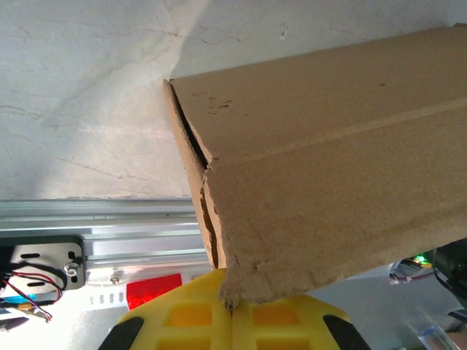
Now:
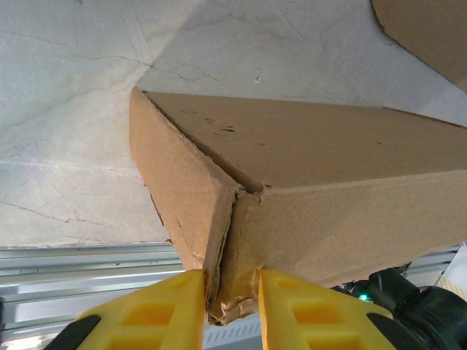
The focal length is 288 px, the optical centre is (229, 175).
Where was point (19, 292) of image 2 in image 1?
[93, 232]
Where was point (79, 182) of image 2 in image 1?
[126, 144]
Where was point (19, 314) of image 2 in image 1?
[96, 249]
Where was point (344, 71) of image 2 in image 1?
[386, 13]
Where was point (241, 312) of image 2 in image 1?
moved
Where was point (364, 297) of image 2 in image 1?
[421, 258]
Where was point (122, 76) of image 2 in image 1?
[150, 47]
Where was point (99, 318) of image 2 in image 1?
on the gripper
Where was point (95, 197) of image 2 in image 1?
[140, 157]
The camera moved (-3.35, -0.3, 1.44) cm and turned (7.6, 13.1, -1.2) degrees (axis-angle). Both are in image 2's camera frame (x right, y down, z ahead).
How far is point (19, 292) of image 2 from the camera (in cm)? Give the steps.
In image 1: (93, 232)
Lens distortion: small
Corrected for the turn = (93, 232) rotated by (-7.6, -13.1, 1.2) degrees = (-9, 282)
Shift in x = -9 − 19 = -28 px
Pixels from centre = -9 − 229 = -238 px
Depth = (focal length × move right − pixels from centre × move ahead) / shift = (288 × (-3.35) − (-238) × 1.44) / (-28) = (-964.8 − (-342.72)) / (-28) = -622.08 / (-28) = 22.2 cm
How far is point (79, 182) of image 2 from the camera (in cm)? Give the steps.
In image 1: (126, 144)
Lens distortion: small
Corrected for the turn = (126, 144) rotated by (-7.6, -13.1, 1.2) degrees = (45, 178)
Shift in x = 45 − 79 = -34 px
Pixels from centre = 45 − 229 = -184 px
Depth = (focal length × move right − pixels from centre × move ahead) / shift = (288 × (-3.35) − (-184) × 1.44) / (-34) = (-964.8 − (-264.96)) / (-34) = -699.84 / (-34) = 20.6 cm
